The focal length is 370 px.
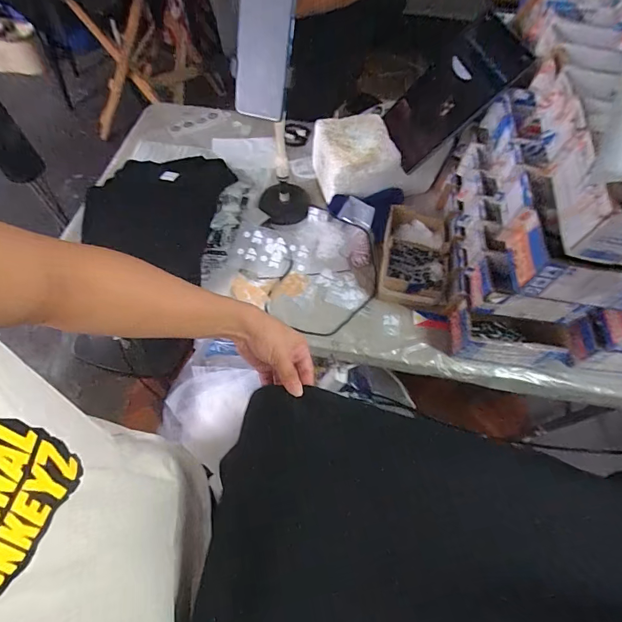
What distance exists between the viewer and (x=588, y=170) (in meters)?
0.42

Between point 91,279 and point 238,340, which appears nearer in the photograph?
point 91,279

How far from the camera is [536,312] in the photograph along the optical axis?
0.55m

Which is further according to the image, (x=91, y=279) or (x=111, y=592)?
(x=91, y=279)

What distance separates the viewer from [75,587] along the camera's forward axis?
210mm

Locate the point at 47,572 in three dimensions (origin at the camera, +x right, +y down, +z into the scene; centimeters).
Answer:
(-13.2, 13.1, 18.8)

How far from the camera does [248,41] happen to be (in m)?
0.49

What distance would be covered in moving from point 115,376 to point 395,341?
45.14 inches

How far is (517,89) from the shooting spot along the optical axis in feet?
2.04

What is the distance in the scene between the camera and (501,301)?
52.9cm

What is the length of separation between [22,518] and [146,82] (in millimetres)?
2525

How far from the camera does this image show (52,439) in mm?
203

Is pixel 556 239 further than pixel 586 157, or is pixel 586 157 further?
pixel 556 239

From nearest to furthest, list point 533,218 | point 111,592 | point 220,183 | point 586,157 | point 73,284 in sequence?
point 111,592
point 73,284
point 586,157
point 533,218
point 220,183

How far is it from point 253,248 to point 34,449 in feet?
1.89

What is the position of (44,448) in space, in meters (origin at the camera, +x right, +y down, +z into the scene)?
(-0.139, 0.071, 0.194)

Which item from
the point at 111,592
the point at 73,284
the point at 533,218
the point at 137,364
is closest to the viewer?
the point at 111,592

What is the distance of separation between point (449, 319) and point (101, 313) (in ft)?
1.74

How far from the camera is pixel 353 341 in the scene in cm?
63.7

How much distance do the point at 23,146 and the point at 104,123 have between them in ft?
6.13

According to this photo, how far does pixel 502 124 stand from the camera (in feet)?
1.98

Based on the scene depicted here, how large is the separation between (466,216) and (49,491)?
2.182 ft

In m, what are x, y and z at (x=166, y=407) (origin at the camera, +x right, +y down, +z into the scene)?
(-0.328, 0.220, 0.849)
